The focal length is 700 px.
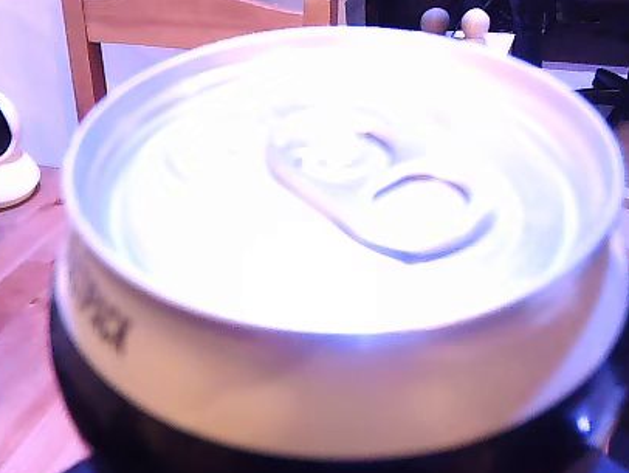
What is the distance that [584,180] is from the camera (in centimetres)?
6.9

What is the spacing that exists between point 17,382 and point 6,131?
298 mm

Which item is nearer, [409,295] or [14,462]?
[409,295]

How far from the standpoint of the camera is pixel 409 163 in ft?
0.238

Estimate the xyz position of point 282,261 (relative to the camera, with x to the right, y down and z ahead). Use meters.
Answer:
(-0.003, 0.002, 0.063)

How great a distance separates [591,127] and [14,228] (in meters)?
0.712

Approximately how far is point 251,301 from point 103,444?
0.078ft

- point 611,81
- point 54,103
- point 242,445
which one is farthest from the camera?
point 611,81

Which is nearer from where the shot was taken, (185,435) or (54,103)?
(185,435)

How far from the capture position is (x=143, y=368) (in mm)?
62

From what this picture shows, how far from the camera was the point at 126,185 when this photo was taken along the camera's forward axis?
7.1 centimetres

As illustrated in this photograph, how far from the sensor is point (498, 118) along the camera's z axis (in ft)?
0.256

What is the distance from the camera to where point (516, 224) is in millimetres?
67

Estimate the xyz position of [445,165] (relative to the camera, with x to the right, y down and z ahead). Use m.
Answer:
(0.013, -0.007, 0.073)

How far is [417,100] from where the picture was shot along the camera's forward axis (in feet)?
0.268

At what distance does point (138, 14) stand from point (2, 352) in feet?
1.376

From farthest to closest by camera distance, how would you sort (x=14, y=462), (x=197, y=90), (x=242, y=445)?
(x=14, y=462), (x=197, y=90), (x=242, y=445)

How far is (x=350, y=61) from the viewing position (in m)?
0.087

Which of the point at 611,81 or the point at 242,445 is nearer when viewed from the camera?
the point at 242,445

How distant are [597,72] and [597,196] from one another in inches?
105.44

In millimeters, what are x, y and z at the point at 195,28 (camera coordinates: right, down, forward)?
(-129, -224, 778)

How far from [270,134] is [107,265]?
24mm

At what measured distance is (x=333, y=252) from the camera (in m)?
0.064
